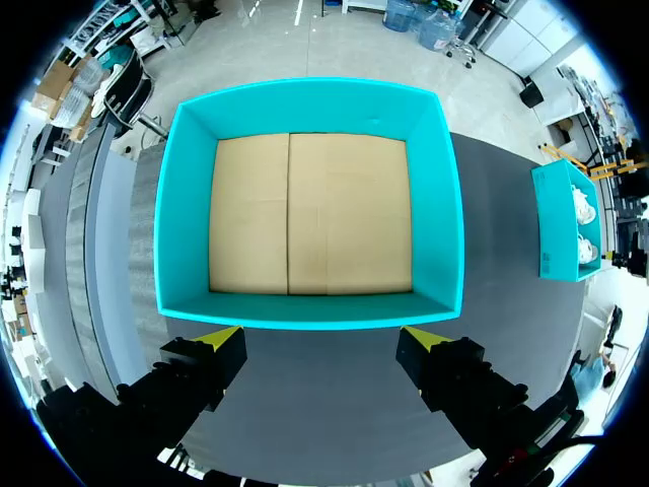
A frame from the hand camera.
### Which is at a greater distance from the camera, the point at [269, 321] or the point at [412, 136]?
The point at [412, 136]

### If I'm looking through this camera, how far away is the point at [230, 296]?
30.9 cm

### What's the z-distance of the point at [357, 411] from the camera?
34.5 cm

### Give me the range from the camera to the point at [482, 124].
113.7 cm

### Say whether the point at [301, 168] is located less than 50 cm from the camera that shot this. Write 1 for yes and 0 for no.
1

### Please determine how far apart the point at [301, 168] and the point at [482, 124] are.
175.5 cm

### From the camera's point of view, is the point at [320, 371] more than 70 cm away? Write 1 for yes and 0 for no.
0

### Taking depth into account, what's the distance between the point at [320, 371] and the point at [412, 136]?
44.6 cm

